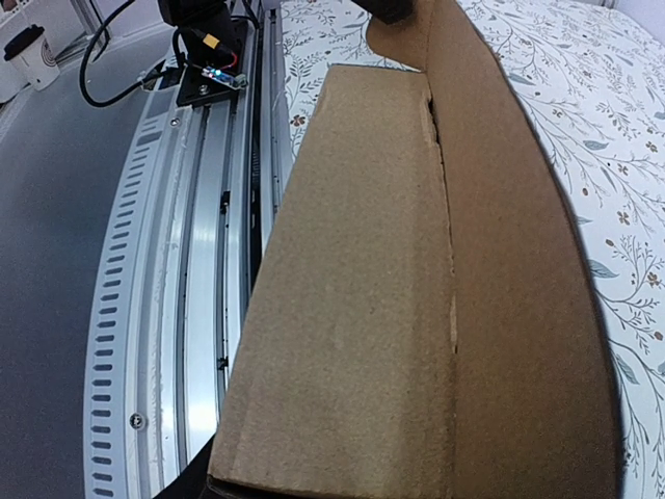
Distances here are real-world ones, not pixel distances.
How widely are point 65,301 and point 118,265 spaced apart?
0.061 meters

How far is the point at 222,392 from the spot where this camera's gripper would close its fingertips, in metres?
0.131

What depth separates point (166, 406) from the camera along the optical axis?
7.53 inches

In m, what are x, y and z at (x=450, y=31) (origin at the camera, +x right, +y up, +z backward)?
(0.042, 0.078, -0.107)

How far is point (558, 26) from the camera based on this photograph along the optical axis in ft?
1.286

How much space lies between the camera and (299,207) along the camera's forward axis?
9.5cm

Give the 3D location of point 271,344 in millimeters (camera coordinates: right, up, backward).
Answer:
(-13, -20, -72)

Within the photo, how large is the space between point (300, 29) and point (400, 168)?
39.6cm

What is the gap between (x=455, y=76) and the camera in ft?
0.327

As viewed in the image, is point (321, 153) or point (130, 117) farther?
point (130, 117)

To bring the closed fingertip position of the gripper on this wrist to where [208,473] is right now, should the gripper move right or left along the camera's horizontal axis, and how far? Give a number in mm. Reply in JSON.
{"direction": "left", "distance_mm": 26}

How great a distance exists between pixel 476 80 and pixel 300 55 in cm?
34.2

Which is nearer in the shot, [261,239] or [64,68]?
[261,239]

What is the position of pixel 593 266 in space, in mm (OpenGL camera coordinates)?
(191, -14, -212)

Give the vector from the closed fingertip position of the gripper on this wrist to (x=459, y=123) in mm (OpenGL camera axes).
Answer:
(35, 89, -1)

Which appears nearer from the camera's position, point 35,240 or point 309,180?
point 309,180

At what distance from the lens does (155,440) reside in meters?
0.180

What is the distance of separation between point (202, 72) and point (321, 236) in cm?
33.1

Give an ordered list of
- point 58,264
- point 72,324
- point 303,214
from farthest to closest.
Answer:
point 58,264
point 72,324
point 303,214

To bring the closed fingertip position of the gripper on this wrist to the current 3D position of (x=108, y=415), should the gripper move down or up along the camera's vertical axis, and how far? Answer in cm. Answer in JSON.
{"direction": "down", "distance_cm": 6.1}

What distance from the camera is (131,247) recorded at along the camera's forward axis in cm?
25.1

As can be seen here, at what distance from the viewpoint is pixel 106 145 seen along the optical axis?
32.3 cm

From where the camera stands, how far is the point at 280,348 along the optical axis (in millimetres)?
72

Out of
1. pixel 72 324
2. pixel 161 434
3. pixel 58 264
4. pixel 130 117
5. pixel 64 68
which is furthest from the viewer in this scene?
pixel 64 68

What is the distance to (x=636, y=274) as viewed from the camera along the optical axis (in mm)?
203

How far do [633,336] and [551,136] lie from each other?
190mm
